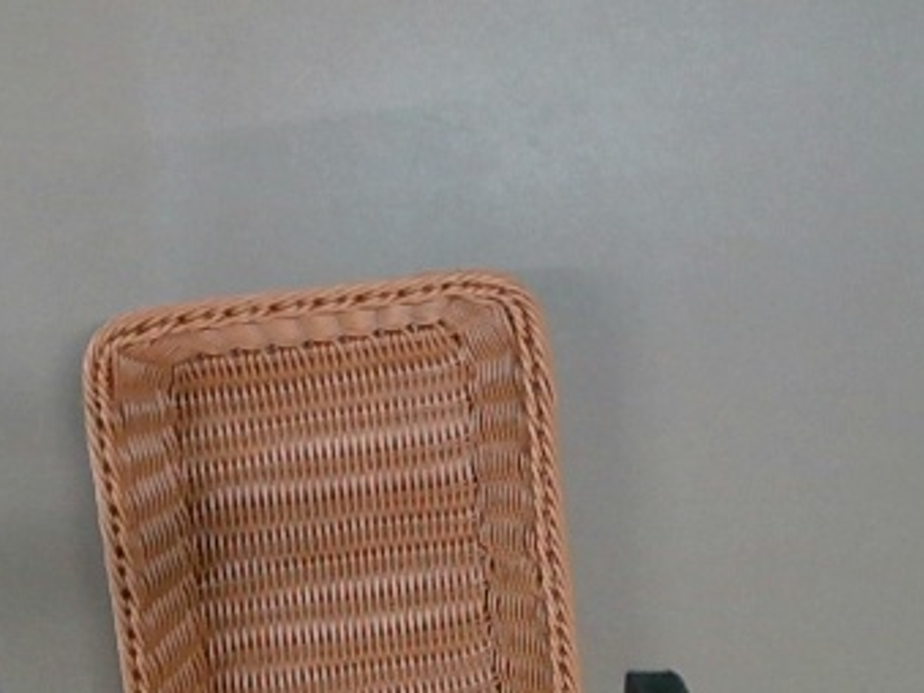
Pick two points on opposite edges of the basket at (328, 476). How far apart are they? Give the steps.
Actual size ≈ 24.1 cm
Edge pixels: (118, 622), (567, 571)
Apparent size = √((567 - 118)² + (622 - 571)²) = 452 px
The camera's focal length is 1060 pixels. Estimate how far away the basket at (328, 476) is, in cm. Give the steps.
Distance from the camera = focal length × actual size / apparent size = 1060 × 24.1 / 452 = 56.5 cm
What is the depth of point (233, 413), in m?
0.61
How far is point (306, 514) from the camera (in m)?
0.61
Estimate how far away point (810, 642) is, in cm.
63.5
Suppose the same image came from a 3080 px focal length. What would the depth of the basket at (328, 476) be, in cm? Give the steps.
Distance from the camera = focal length × actual size / apparent size = 3080 × 24.1 / 452 = 164.2 cm
